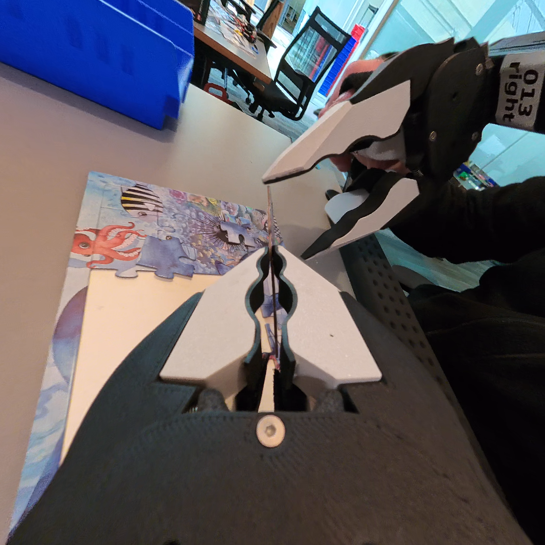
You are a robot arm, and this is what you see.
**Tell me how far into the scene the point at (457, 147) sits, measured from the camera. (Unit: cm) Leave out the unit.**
16.5

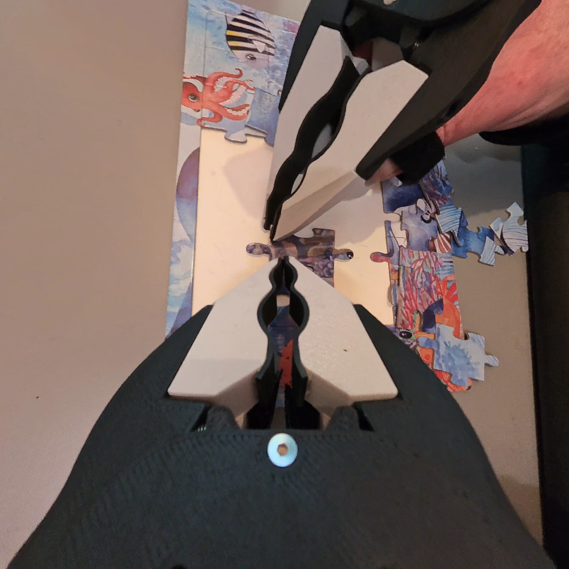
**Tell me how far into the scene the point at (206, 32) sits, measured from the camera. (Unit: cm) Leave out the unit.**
17.8

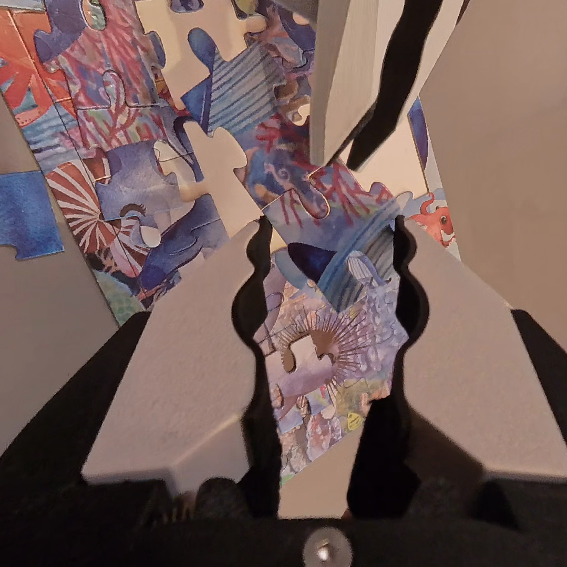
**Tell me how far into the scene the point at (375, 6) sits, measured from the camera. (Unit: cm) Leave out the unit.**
10.7

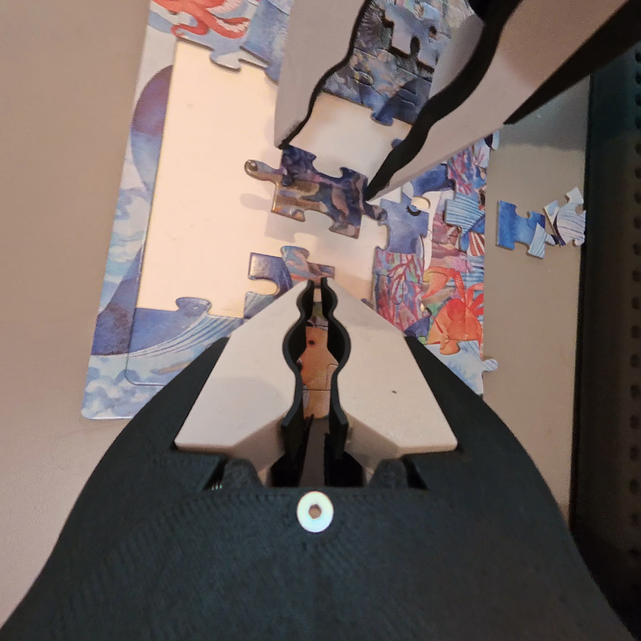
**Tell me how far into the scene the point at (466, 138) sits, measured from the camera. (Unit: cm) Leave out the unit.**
11.0

